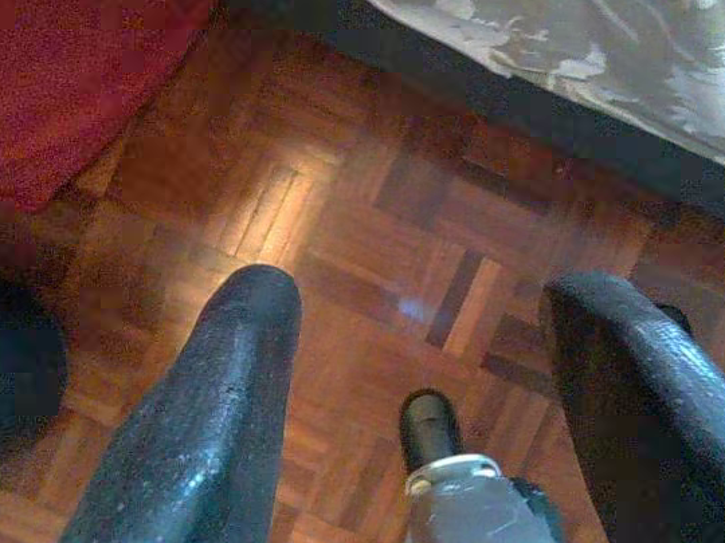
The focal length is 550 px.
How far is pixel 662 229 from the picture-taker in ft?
2.201

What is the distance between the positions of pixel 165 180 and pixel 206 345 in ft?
2.157

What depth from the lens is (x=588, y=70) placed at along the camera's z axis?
0.429 metres

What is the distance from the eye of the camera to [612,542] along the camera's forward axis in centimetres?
7.6

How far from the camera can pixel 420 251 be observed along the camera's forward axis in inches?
26.56

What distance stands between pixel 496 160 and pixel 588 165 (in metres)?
0.118

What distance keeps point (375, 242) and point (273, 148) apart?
6.79 inches

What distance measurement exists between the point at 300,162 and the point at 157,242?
20.1cm

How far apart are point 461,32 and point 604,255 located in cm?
36.0

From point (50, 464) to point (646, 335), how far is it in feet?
2.533

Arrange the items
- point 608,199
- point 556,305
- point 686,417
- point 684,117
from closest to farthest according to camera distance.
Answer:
point 686,417 → point 556,305 → point 684,117 → point 608,199

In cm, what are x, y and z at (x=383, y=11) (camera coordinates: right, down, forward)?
(1.7, -22.9, 47.2)

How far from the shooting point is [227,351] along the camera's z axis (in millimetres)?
68

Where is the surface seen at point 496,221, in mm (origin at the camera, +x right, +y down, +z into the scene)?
(165, -62, 673)

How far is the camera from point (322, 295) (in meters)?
0.675

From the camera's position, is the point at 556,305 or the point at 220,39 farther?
the point at 220,39

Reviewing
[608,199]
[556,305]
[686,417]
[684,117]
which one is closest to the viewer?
[686,417]

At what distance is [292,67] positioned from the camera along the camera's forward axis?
0.675 meters

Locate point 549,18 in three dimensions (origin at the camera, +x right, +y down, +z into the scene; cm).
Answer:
(13.9, -18.9, 39.5)

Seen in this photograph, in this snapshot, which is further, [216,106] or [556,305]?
[216,106]

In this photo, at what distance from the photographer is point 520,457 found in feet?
2.212

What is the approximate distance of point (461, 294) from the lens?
0.674m
